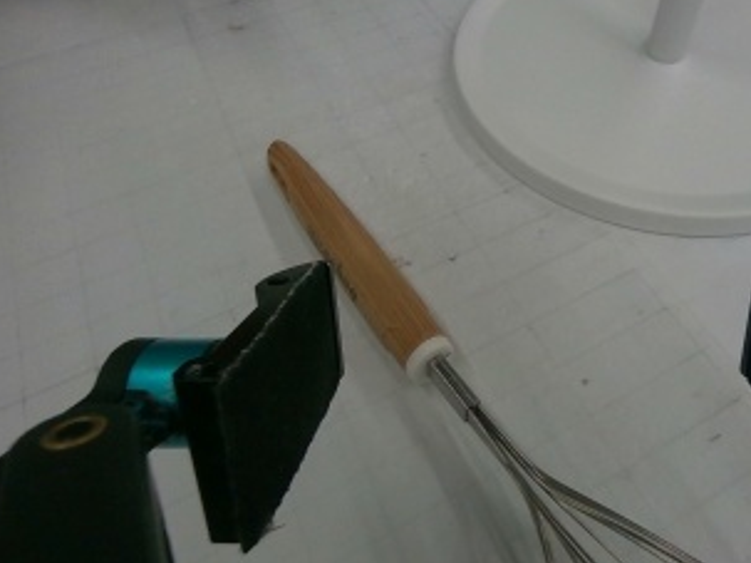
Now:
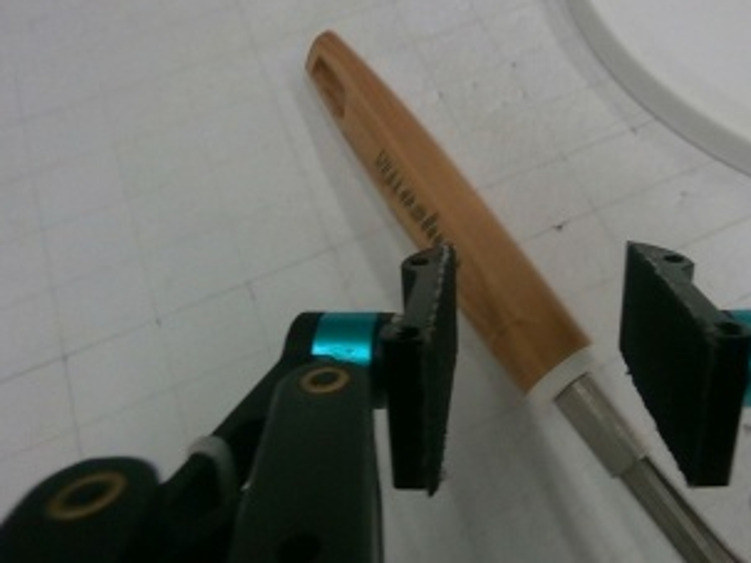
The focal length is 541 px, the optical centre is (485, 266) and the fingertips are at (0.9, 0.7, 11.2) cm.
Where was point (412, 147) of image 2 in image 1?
[324, 215]
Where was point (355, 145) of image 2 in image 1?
[297, 215]
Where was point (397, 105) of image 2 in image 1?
[321, 187]
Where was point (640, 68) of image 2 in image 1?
[506, 149]
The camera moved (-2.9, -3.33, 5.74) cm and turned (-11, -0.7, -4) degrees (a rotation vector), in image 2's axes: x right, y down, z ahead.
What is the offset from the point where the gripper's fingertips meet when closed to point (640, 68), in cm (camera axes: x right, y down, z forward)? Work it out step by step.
Same point in image 1: (506, 149)
Lens distortion: small
Corrected for the turn = (506, 149) rotated by (11, 0.7, 4) degrees = (527, 36)
Parallax in x = 527 - 640 = -113 px
Pixels from centre = 527 - 485 = 42 px
Depth = (focal length * move right - pixels from centre * move ahead) / parallax = (541 * (-2.9) - 42 * 5.74) / (-113) = (-1568.9 - 241.08) / (-113) = -1809.98 / (-113) = 16.0 cm
Right of the camera = (x - centre x) * depth / focal length = (640 - 485) * 16.0 / 541 = 4.6 cm
Down from the camera = (y - centre y) * depth / focal length = (68 - 266) * 16.0 / 541 = -5.9 cm
Offset = (right, down, depth) - fingertips = (4.6, -5.9, 16.0) - (0.9, 0.7, 11.2) = (3.7, -6.6, 4.8) cm
Between the fingers? no
